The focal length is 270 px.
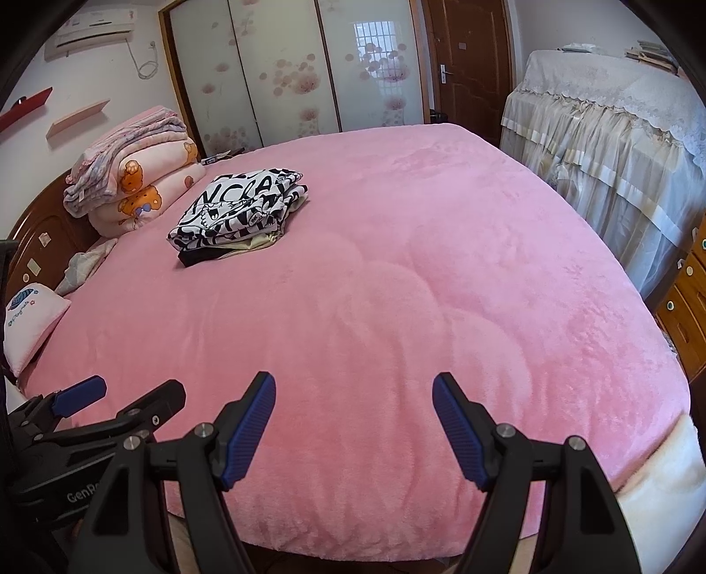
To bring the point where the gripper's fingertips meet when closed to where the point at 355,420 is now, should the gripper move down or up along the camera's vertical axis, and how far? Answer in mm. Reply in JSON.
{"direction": "down", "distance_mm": 85}

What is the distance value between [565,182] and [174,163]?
1.952 m

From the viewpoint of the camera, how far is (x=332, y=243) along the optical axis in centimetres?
49.8

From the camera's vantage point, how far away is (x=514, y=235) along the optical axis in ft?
1.450

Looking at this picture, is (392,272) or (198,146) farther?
(198,146)

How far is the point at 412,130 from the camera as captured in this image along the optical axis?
46.89 inches

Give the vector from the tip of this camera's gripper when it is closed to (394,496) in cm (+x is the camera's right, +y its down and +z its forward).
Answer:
(3.5, 14.3, 7.3)

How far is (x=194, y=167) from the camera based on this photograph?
121.5 cm

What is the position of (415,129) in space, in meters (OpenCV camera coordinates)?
(0.321, -0.930, 1.194)

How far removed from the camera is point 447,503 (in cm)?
18.8

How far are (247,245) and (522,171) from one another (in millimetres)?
826

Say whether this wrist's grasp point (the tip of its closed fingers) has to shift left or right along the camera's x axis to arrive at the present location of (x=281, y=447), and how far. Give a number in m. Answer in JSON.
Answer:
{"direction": "left", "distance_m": 0.080}

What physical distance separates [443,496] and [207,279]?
53.6 centimetres

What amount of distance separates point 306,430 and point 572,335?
0.363 meters

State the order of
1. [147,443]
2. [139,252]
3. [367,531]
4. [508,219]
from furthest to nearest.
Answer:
[139,252]
[508,219]
[367,531]
[147,443]

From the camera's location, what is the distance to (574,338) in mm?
276

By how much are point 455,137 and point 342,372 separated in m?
1.189

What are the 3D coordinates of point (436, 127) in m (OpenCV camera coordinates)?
(0.446, -0.969, 1.205)

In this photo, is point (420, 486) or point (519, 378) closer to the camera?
point (420, 486)

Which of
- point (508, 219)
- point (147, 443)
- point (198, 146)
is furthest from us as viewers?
point (198, 146)

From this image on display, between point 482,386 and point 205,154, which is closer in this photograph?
point 482,386

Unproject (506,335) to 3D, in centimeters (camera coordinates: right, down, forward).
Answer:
(19.2, 4.0, 30.1)

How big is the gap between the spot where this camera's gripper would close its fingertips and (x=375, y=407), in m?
0.160

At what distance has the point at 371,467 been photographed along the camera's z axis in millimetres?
226

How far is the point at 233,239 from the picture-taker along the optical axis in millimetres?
531

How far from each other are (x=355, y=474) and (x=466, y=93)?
10.205 feet

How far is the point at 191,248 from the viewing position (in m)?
0.539
